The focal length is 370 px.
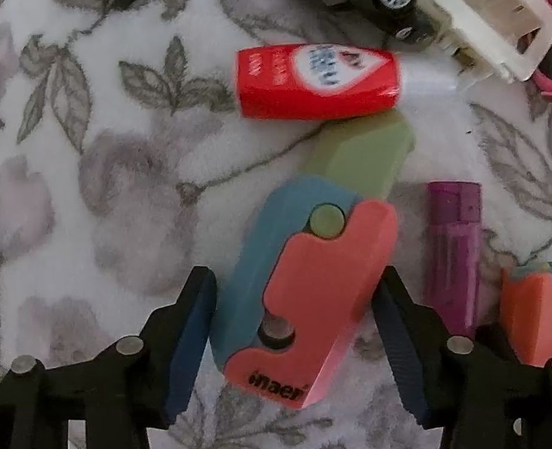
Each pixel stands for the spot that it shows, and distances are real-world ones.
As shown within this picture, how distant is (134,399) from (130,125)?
0.321ft

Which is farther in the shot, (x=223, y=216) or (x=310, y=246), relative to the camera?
(x=223, y=216)

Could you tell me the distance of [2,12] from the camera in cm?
12.7

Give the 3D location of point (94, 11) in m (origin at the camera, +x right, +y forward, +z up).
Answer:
(-0.079, 0.126, 0.088)

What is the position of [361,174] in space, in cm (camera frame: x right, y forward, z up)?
(2.6, 11.1, 1.5)

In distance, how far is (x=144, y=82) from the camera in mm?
126

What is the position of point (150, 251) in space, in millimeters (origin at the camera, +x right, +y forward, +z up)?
(-45, 129, -11)

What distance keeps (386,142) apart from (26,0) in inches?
7.08

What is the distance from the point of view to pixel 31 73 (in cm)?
12.8

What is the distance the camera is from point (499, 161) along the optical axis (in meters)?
0.12

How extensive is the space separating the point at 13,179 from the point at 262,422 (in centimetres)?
14.3

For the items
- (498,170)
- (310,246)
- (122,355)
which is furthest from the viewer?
(498,170)

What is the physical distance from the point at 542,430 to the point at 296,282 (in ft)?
0.23

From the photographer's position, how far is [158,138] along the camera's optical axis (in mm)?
127

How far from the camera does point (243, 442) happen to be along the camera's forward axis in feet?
0.43

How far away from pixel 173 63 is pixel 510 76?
12.5 centimetres

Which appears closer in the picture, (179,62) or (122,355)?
(122,355)

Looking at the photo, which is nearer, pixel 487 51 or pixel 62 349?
pixel 487 51

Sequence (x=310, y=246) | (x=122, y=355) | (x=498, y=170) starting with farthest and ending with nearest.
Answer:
(x=498, y=170) → (x=310, y=246) → (x=122, y=355)

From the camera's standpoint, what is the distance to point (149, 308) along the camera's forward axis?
0.13m

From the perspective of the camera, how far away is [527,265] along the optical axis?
0.379ft

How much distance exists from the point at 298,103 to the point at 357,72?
0.02 m

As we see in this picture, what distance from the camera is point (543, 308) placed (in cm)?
10.0
